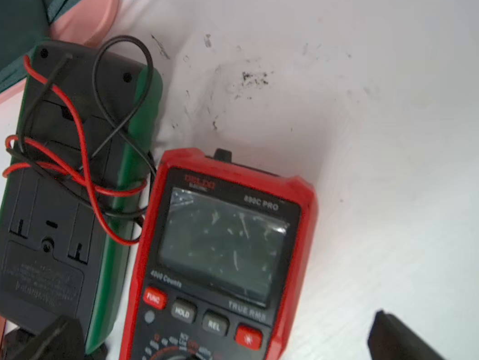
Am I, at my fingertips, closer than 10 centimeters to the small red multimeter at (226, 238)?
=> yes
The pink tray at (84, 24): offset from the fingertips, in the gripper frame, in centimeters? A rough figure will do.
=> 10 to the left, then 7 up, then 17 forward
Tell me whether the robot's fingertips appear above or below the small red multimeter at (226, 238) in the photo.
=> below
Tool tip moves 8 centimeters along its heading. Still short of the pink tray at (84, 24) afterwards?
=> yes
